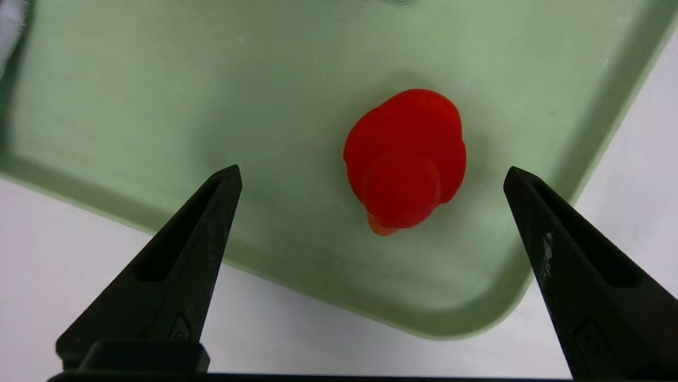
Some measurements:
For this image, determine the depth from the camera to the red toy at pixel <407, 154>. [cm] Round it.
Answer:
Roughly 11 cm.
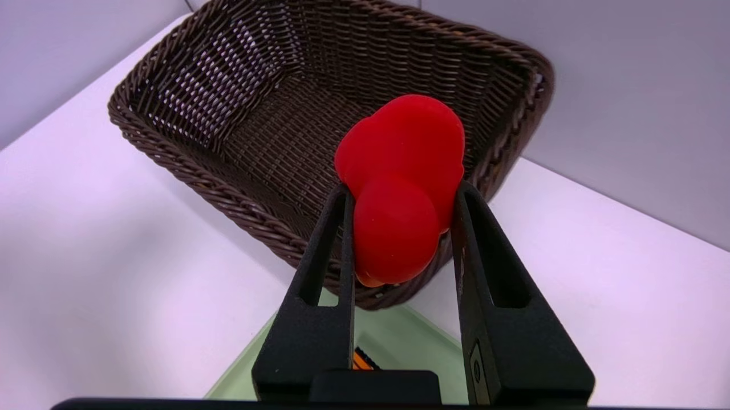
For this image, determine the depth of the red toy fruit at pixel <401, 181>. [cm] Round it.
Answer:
Roughly 10 cm.
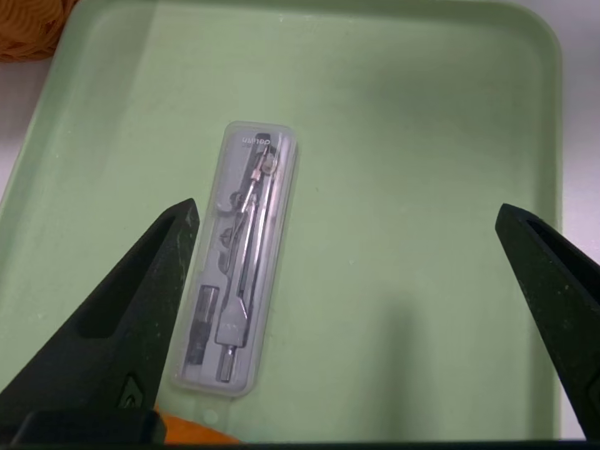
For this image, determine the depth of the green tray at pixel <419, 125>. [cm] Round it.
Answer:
Roughly 20 cm.
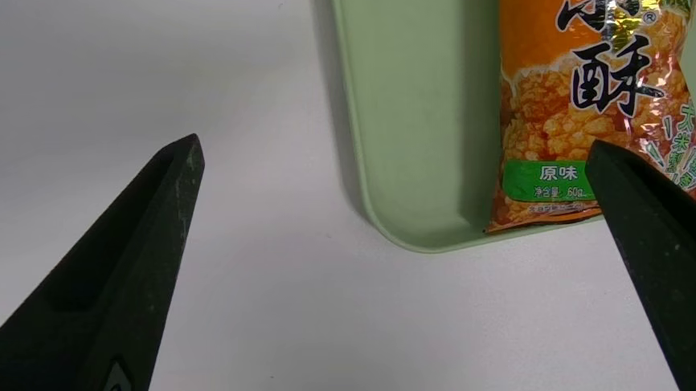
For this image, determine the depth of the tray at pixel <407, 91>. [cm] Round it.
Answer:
Roughly 23 cm.
